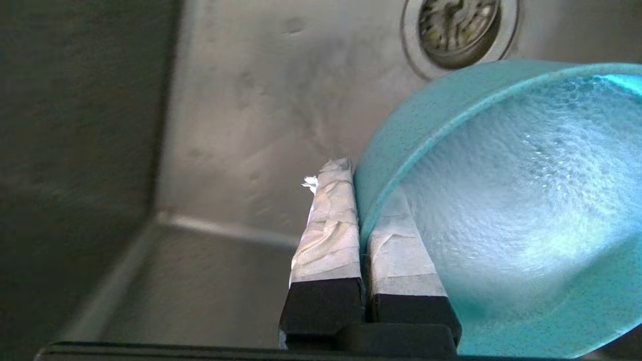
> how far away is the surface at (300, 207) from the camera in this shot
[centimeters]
35.0 cm
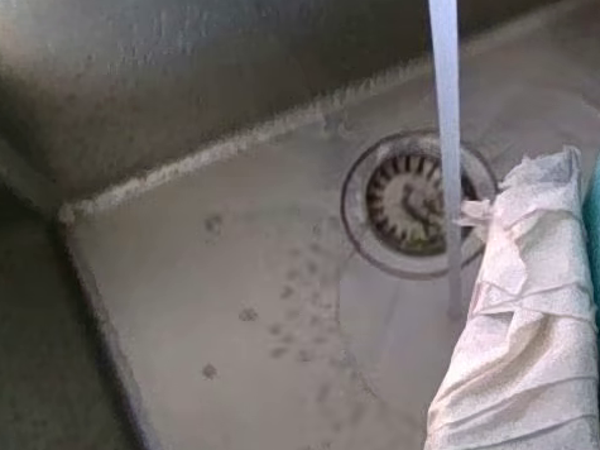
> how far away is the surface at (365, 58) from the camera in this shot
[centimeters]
62.3 cm
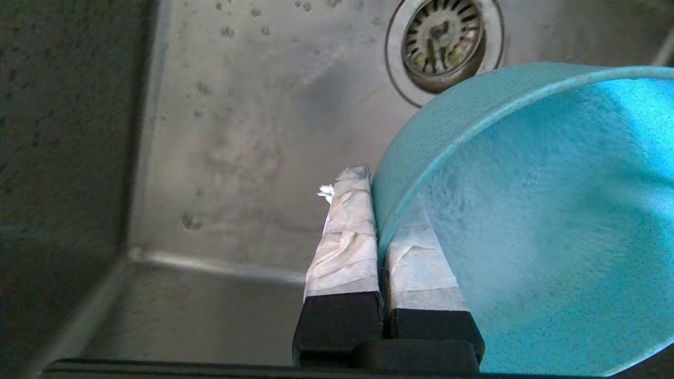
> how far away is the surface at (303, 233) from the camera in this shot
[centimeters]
34.9 cm
